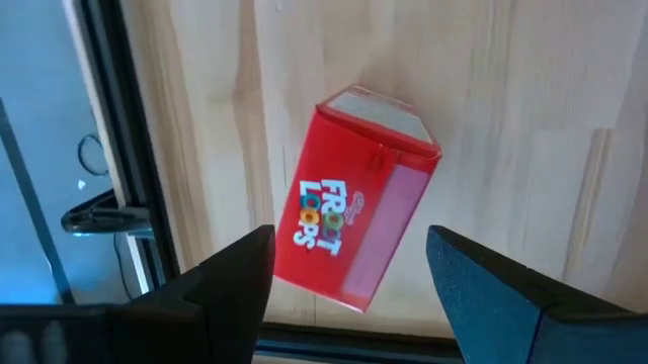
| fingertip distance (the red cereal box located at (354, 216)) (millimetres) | 9 |
